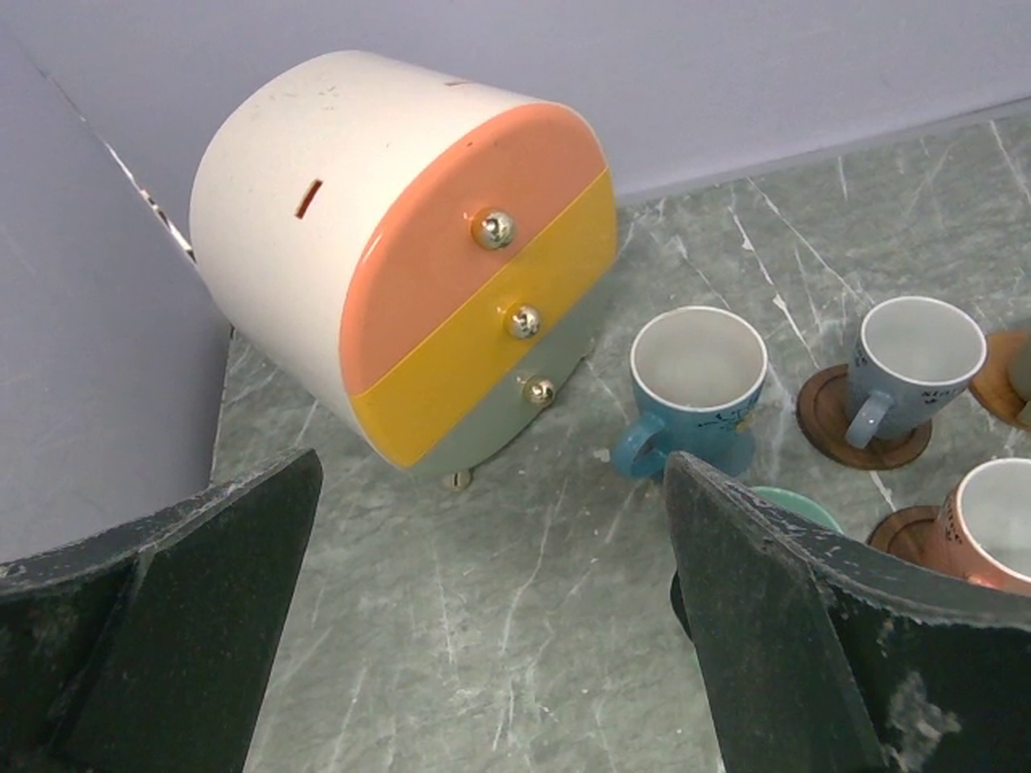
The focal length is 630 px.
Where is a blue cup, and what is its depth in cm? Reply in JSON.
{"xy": [699, 358], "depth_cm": 43.3}
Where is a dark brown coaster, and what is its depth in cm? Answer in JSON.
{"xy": [993, 390], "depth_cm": 45.1}
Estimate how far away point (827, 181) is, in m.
0.606
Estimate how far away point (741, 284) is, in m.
0.553
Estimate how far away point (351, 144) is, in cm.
32.6
